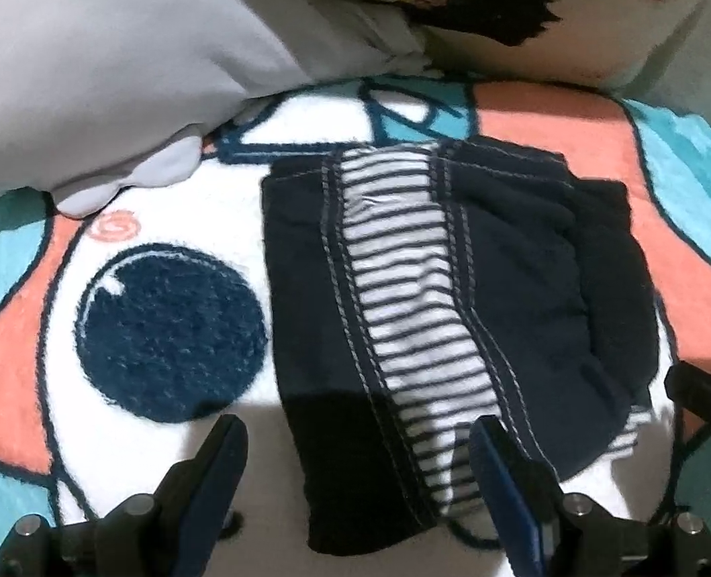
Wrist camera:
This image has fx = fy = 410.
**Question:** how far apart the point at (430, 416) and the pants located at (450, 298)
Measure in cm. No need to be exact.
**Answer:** 4 cm

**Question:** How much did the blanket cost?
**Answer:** The photo can't tell me that.

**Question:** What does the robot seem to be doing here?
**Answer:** It seems to be folding or picking up a piece of clothing lying on a patterned blanket.

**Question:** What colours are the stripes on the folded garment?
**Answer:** Black and white

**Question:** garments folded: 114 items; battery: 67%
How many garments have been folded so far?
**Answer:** 114 items

